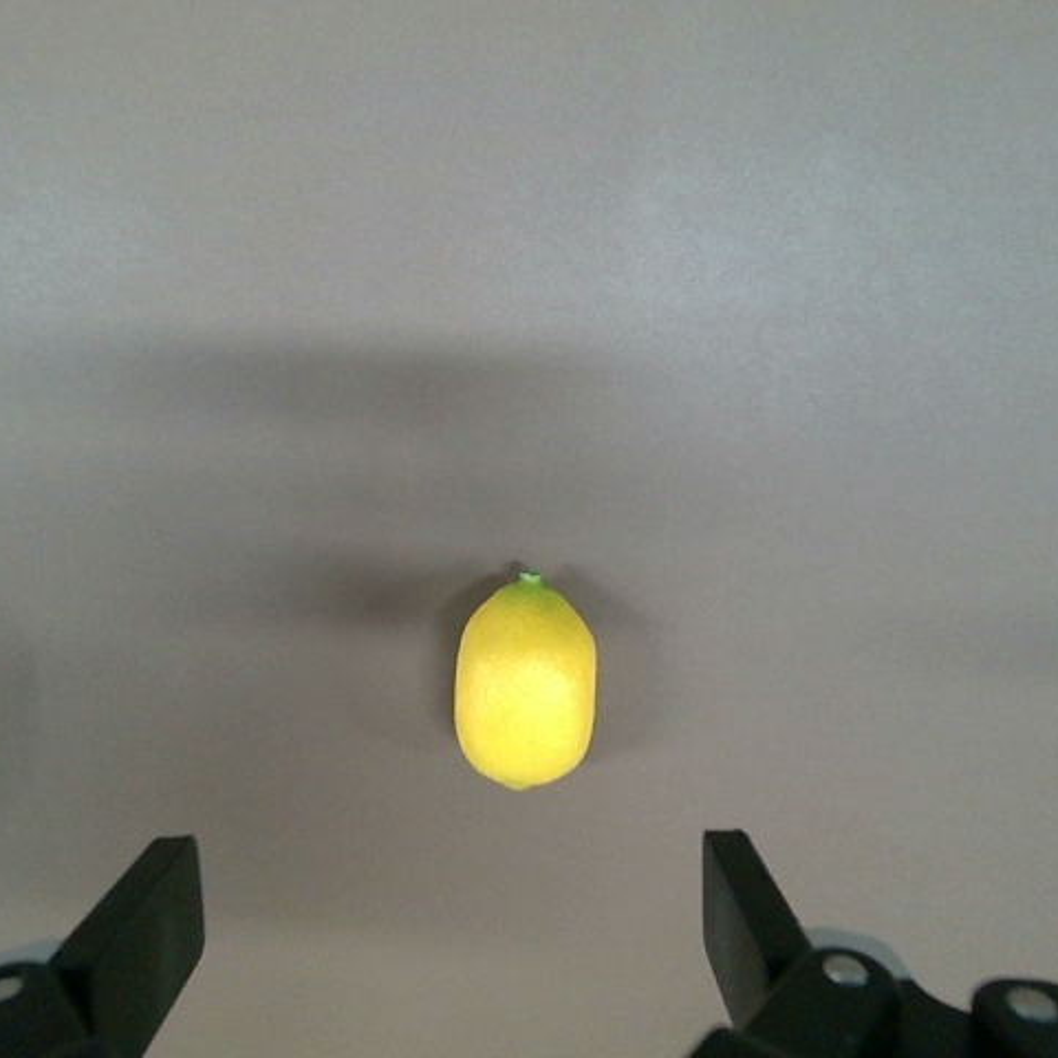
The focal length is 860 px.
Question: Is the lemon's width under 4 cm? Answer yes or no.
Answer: No

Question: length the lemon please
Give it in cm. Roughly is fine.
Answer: 9 cm

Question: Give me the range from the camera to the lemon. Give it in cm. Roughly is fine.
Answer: 33 cm

